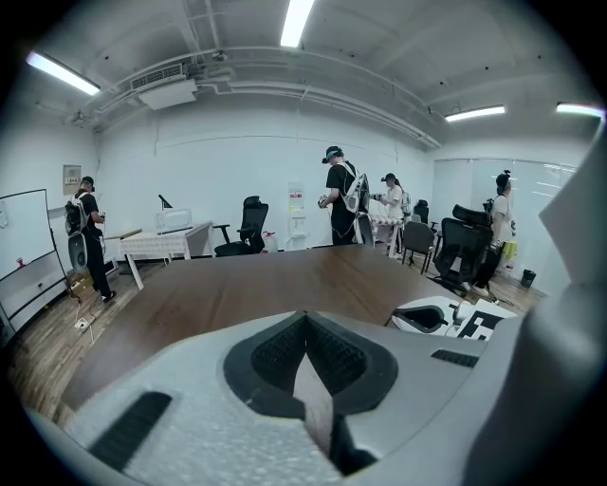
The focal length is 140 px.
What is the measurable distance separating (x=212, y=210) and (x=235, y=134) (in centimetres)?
133.8

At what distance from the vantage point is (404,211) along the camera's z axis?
2.223m

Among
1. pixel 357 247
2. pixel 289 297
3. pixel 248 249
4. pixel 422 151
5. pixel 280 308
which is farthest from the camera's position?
pixel 422 151

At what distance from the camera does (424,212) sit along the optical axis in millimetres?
3242

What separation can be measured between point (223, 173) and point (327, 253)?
2262 millimetres

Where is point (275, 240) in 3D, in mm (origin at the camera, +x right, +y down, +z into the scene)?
(-445, 4, 2261)

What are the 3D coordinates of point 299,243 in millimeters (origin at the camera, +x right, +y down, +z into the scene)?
(-76, 57, 2594)

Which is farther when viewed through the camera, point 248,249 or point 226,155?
point 226,155

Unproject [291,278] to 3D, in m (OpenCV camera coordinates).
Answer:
(-0.046, 0.150, 0.551)

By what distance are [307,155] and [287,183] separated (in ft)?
2.098

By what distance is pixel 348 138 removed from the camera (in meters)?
2.434

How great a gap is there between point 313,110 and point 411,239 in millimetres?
2774

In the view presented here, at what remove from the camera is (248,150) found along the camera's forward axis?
2.070 meters

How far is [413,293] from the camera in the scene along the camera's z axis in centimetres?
42.6

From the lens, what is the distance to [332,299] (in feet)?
1.422

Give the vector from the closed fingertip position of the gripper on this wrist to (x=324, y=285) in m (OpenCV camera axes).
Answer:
(0.071, 0.112, 0.401)

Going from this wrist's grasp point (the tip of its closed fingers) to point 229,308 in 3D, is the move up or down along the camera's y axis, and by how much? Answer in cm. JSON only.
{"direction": "down", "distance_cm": 15.2}

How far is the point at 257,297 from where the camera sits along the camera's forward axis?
43.8cm

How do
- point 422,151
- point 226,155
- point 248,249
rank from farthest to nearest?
1. point 422,151
2. point 226,155
3. point 248,249

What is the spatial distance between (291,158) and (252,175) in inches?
28.63

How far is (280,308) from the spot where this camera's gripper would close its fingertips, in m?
0.329

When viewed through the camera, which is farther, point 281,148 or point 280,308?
point 281,148

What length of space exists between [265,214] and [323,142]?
1780 millimetres

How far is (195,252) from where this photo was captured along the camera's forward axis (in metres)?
2.245

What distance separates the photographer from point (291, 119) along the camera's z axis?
2100mm

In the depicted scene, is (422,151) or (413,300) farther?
(422,151)

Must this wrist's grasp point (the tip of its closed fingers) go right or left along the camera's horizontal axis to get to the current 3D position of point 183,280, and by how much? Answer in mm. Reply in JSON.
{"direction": "left", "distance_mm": 510}
